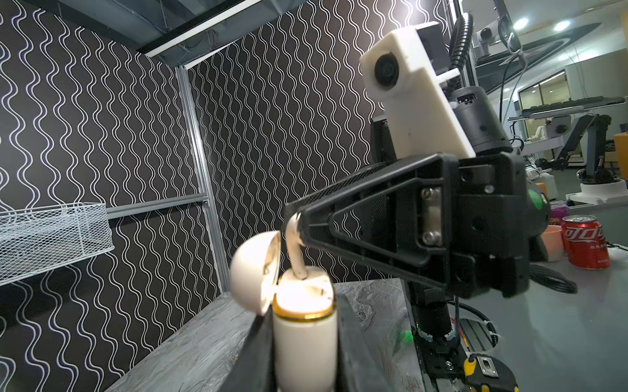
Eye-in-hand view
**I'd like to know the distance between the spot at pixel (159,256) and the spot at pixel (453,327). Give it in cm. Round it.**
86 cm

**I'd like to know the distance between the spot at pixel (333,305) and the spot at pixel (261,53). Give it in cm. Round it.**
94 cm

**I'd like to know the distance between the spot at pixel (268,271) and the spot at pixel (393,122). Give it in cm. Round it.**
13 cm

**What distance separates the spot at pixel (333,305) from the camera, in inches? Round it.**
3 in

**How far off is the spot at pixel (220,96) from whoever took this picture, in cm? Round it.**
93 cm

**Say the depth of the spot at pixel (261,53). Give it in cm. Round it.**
84 cm

